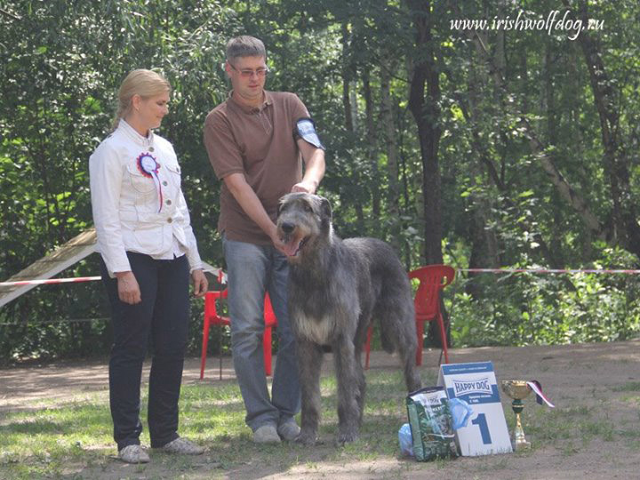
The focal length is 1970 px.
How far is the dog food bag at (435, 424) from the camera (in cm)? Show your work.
Edges: (426, 388), (436, 458)
Physical size ~ 34.2 cm
Size in pixels = sqrt((436 - 426)**2 + (458 - 388)**2) = 71 px
Distance = focal length * physical size / size in pixels = 1970 * 34.2 / 71 = 948.9 cm
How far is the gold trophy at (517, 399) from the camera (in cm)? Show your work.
Edges: (514, 379), (528, 447)
Physical size ~ 34.3 cm
Size in pixels = sqrt((528 - 514)**2 + (447 - 379)**2) = 69 px
Distance = focal length * physical size / size in pixels = 1970 * 34.3 / 69 = 979.3 cm
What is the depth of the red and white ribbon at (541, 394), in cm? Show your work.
Edges: (532, 380), (551, 408)
Physical size ~ 16.8 cm
Size in pixels = sqrt((551 - 532)**2 + (408 - 380)**2) = 34 px
Distance = focal length * physical size / size in pixels = 1970 * 16.8 / 34 = 973.4 cm
